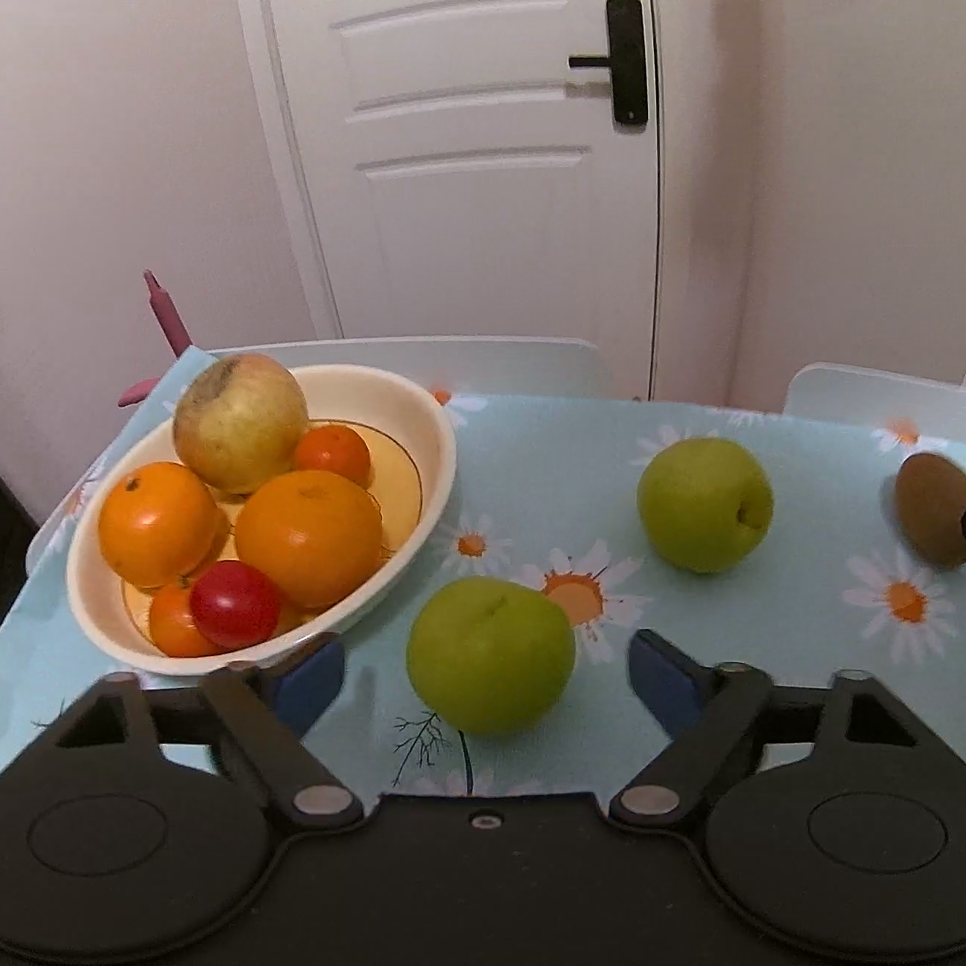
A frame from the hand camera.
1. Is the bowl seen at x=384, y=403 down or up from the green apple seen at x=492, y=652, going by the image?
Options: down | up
up
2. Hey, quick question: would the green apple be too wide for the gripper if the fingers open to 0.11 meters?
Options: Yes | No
No
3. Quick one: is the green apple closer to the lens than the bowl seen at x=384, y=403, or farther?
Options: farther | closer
closer
